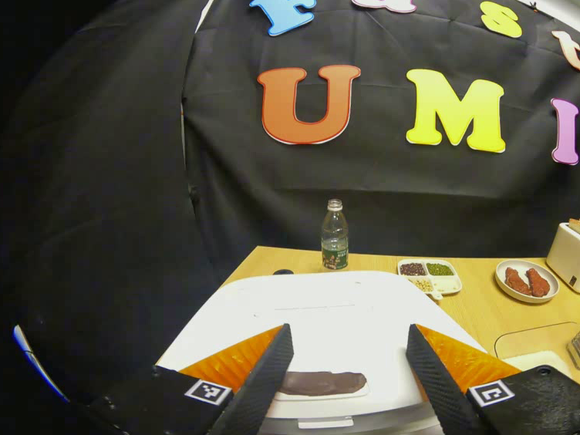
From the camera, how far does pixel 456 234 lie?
0.650m

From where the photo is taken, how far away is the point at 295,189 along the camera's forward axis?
0.743 meters

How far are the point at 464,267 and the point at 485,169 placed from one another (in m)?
0.360

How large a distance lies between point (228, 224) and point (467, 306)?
759 mm

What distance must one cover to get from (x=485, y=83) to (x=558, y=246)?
24.17 inches

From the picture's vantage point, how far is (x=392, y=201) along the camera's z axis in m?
0.676

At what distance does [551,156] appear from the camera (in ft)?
1.447

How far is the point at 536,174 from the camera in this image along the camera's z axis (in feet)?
1.622

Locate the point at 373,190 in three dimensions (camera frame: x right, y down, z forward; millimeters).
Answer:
(240, -90, 683)

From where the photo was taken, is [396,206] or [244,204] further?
[244,204]

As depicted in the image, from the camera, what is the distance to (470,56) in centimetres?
45.4

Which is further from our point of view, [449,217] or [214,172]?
[214,172]

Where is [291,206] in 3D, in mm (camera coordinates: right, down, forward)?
(5, -39, 763)

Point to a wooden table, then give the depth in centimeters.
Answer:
[484, 311], 34.4 centimeters

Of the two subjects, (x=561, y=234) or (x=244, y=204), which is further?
(x=244, y=204)

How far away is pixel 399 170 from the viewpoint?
2.116 feet

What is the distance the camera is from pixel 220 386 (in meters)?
0.073

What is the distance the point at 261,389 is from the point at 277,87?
30.95 inches
